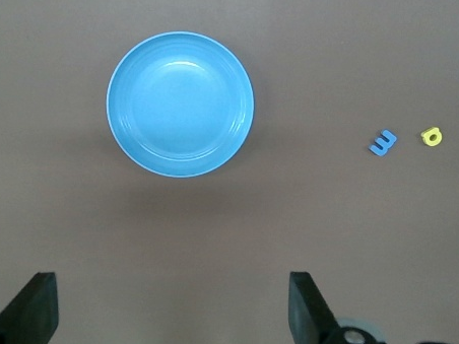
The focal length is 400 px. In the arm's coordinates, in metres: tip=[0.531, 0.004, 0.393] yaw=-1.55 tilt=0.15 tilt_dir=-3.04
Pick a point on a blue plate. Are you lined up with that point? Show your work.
Blue plate: pixel (179, 102)
Going straight down, the gripper lands at: (187, 111)
Gap right in the image: about -0.011 m
Gap up in the image: about 0.011 m
Image right, in the arm's axes = (cos(yaw), sin(yaw)) = (cos(-1.55), sin(-1.55)) = (0.021, -1.000)
Image up, in the arm's axes = (-sin(yaw), cos(yaw)) = (1.000, 0.021)
Move = gap right * image right + gap up * image up = -0.011 * (0.021, -1.000) + 0.011 * (1.000, 0.021) = (0.011, 0.011) m
Target = tip + move = (0.531, 0.004) + (0.011, 0.011) = (0.542, 0.015) m
Length of the move = sqrt(0.011^2 + 0.011^2) = 0.016 m
Lined up (within 0.02 m)? 0.016 < 0.02, so yes
